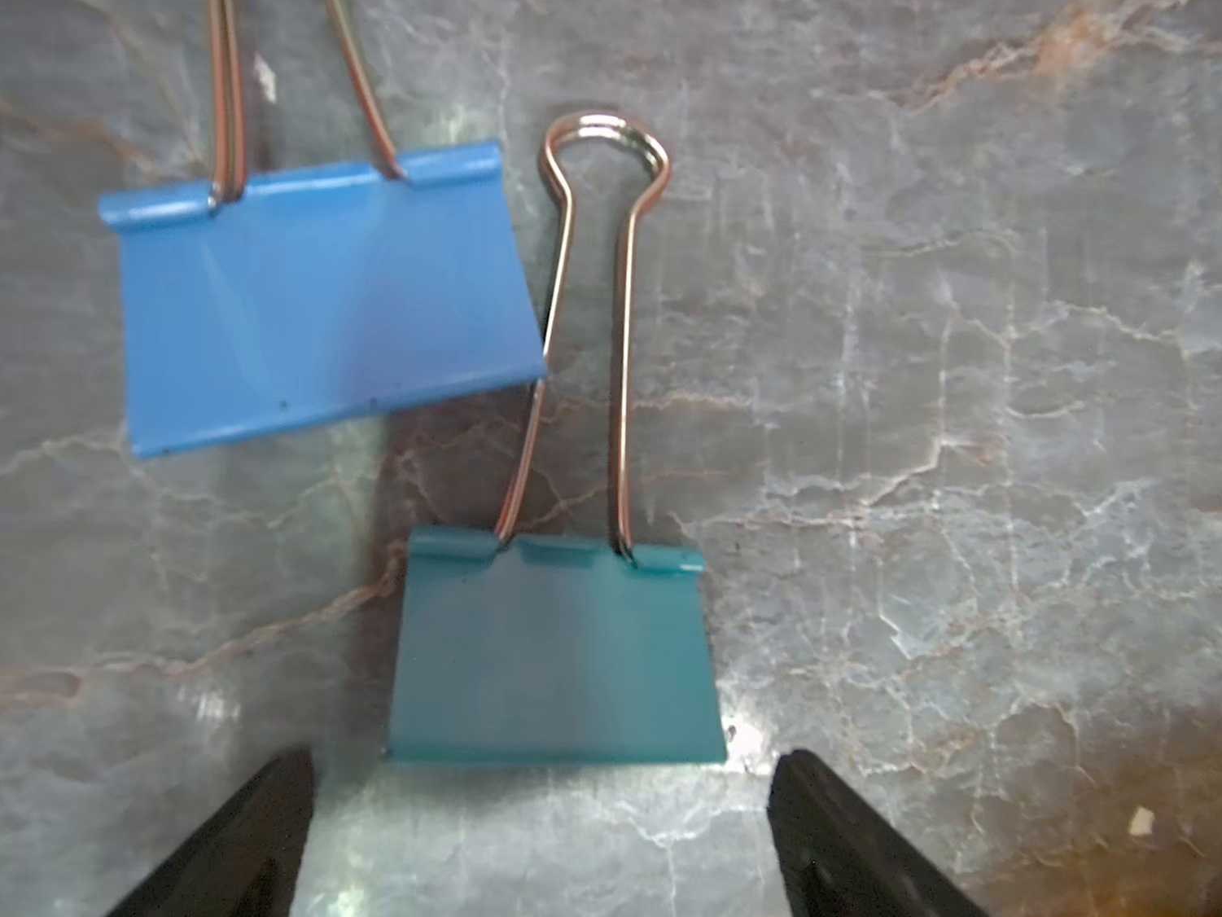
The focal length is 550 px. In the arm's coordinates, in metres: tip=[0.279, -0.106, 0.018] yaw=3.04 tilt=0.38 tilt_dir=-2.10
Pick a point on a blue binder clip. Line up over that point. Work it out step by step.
Blue binder clip: at (554, 645)
Where the gripper would land: (533, 747)
Gap right in the picture: about 0.001 m
Gap up in the picture: about 0.026 m
Picture right, in the arm's axes = (cos(yaw), sin(yaw)) = (cos(3.04), sin(3.04)) = (-0.995, 0.101)
Picture up, in the arm's axes = (-sin(yaw), cos(yaw)) = (-0.101, -0.995)
Move = gap right * picture right + gap up * picture up = 0.001 * (-0.995, 0.101) + 0.026 * (-0.101, -0.995) = (-0.004, -0.026) m
Goal = tip + move = (0.279, -0.106) + (-0.004, -0.026) = (0.275, -0.132) m
Distance to move = sqrt((-0.004)^2 + (-0.026)^2) = 0.026 m
Lined up already (within 0.02 m)? 0.026 >= 0.02, so no
